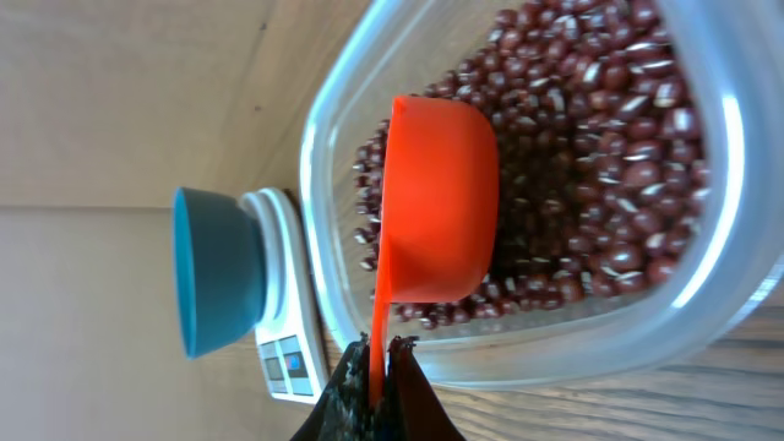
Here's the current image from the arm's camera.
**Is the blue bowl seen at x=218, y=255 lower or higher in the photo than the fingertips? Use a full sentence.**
The blue bowl seen at x=218, y=255 is higher in the photo.

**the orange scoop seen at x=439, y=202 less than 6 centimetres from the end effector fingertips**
yes

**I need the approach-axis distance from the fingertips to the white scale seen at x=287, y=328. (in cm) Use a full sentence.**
For the fingertips to be even with the white scale seen at x=287, y=328, the arm must advance 22.5 centimetres.

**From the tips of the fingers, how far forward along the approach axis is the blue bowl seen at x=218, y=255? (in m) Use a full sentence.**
The forward distance from the fingertips along the gripper's pointing direction to the blue bowl seen at x=218, y=255 is 0.214 metres.

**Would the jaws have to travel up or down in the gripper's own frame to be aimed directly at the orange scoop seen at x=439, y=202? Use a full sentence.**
In the tool frame, pointing straight at the orange scoop seen at x=439, y=202 requires the gripper to move up.

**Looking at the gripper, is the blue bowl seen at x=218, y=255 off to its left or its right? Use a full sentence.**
With respect to the fingers, the blue bowl seen at x=218, y=255 is located on the left.

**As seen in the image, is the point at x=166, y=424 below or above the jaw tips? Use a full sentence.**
In the image, the point at x=166, y=424 is below the jaw tips.

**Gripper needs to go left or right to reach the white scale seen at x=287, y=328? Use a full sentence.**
For alignment with the white scale seen at x=287, y=328, the direction of travel is left.

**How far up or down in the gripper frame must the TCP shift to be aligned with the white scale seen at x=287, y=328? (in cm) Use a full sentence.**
The up/down move of the end effector in its own frame that lines it up with the white scale seen at x=287, y=328 is 17.9 centimetres down.

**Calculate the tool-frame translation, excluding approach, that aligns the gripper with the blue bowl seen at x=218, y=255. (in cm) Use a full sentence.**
Aligning the claw with the blue bowl seen at x=218, y=255 in the gripper's own frame takes 14.3 centimetres left and 9.3 centimetres down.

